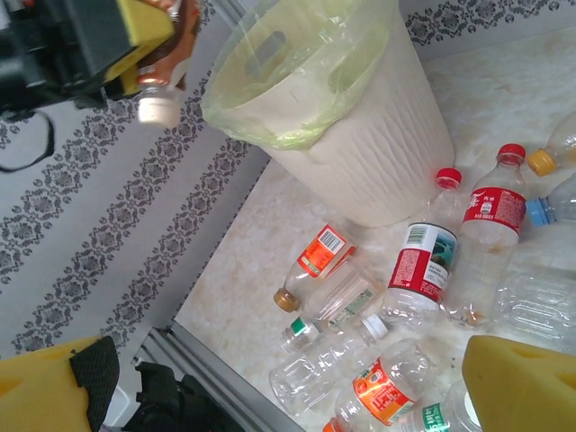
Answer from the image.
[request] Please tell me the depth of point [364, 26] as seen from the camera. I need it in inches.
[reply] About 13.5 inches.
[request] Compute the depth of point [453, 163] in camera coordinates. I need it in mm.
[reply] Roughly 535 millimetres.
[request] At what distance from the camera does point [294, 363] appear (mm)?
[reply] I'd say 508 millimetres.
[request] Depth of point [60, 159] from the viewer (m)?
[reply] About 0.672 metres from the camera.
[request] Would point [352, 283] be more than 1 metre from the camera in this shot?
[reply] No
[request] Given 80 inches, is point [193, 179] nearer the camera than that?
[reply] Yes
